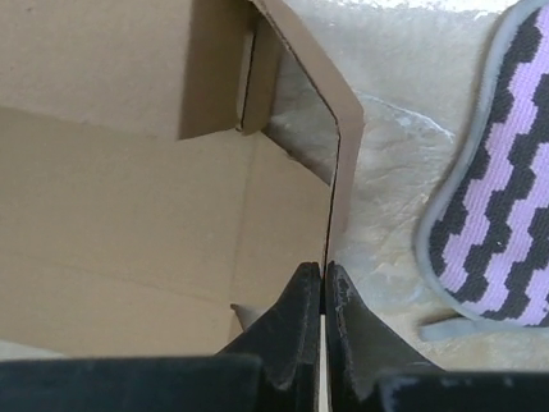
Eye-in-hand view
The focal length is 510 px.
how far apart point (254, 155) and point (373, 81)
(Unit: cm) Somewhere around 6.2 cm.
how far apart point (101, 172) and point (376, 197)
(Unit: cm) Somewhere around 12.8 cm.
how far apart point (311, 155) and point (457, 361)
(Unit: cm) Somewhere around 12.8 cm.
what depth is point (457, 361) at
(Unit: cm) Approximately 24.6 cm.
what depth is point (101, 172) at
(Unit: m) That's 0.242 m.
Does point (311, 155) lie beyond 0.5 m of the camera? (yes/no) no
